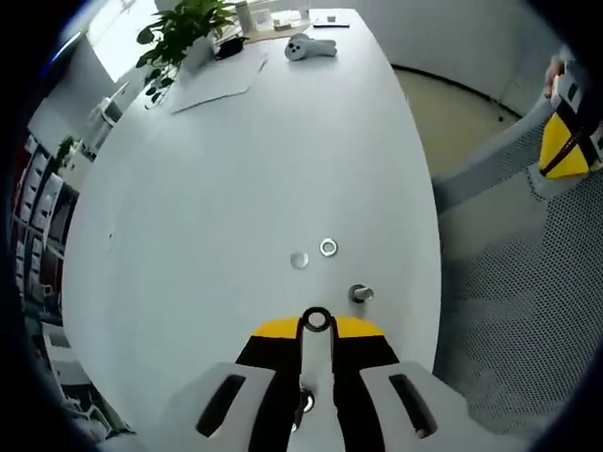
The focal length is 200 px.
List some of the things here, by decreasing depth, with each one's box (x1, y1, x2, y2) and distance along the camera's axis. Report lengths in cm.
- white paper sheet: [169, 46, 268, 113], 38.0 cm
- metal bolt: [349, 284, 374, 303], 18.9 cm

